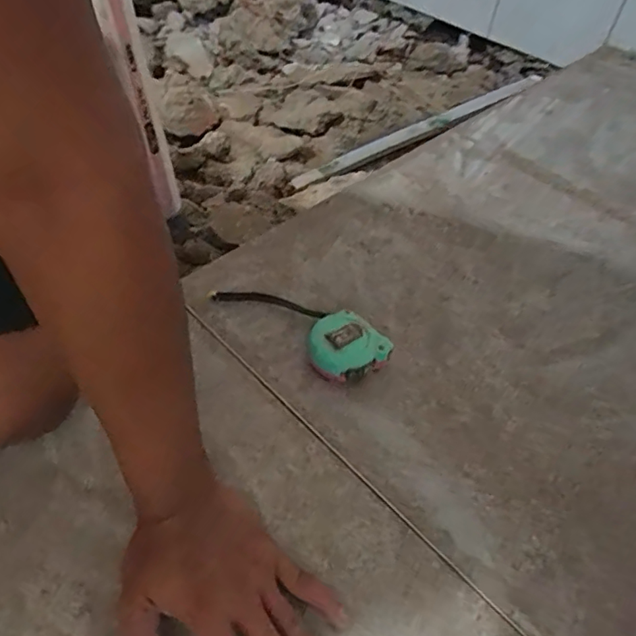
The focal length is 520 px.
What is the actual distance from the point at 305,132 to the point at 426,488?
0.775 metres

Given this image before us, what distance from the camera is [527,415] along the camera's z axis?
1.551 feet

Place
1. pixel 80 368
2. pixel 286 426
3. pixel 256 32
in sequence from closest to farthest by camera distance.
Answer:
pixel 80 368
pixel 286 426
pixel 256 32

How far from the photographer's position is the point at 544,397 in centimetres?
48.5

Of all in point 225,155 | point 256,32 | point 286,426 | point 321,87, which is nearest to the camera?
point 286,426

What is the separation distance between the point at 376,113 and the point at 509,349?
70.3cm

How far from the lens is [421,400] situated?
477 millimetres

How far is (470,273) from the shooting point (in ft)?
1.927

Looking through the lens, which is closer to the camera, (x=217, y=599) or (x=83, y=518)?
(x=217, y=599)

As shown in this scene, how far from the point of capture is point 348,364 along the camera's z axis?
1.532 feet

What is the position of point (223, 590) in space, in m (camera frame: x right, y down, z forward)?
(-0.061, 0.176, 0.335)

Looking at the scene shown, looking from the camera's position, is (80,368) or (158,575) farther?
(158,575)

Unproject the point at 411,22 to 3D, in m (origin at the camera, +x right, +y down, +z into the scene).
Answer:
(0.243, -0.767, 1.376)

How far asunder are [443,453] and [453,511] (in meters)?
0.050

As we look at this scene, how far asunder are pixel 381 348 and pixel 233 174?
1.836 ft

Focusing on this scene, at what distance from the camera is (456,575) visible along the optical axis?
0.382 meters

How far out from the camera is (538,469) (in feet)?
1.450

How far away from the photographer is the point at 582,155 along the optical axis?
785 mm

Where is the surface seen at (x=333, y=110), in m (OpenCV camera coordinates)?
(0.030, -0.398, 1.010)

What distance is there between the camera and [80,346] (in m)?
0.279

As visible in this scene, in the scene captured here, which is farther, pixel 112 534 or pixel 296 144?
pixel 296 144

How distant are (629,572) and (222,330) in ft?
1.292

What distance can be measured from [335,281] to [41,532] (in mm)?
356
